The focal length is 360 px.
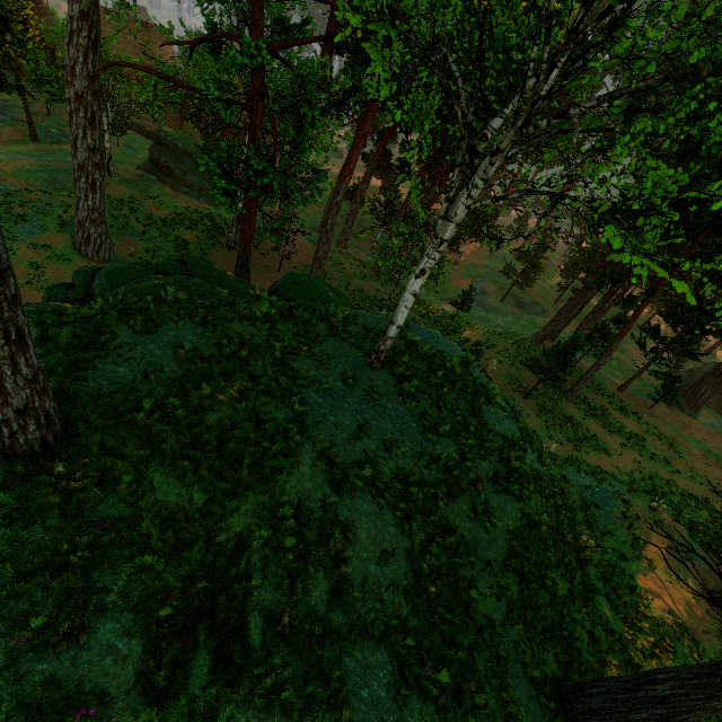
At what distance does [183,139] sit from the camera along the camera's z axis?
36188 millimetres

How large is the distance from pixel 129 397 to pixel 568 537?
14.5m

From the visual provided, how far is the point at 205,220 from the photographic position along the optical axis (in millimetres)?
32469

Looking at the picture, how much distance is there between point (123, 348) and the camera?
8.38 meters

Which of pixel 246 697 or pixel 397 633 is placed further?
pixel 397 633

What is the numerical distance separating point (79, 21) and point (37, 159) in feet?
69.6

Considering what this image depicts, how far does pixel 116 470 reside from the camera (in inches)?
252

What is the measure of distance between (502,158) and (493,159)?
1.07ft

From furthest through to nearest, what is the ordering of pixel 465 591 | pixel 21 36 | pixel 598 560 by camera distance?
1. pixel 21 36
2. pixel 598 560
3. pixel 465 591

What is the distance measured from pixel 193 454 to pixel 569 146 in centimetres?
1006

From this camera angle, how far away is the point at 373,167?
3425 centimetres

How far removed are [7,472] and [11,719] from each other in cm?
332

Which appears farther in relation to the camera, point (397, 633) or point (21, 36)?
point (21, 36)

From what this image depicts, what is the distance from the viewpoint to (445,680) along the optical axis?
7.30m

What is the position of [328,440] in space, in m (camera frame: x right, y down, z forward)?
(-0.76, 1.89, 8.57)

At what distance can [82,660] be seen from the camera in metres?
4.79

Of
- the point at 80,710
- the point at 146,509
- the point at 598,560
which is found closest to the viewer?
the point at 80,710

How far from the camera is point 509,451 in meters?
11.7

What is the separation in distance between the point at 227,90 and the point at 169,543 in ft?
39.6

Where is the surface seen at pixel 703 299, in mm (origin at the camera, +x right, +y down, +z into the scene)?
(25119, -4511, 26484)

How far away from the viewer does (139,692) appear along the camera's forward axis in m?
4.84

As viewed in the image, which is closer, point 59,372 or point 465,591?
point 59,372

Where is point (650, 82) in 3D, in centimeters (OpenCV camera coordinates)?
(453, -435, 565)
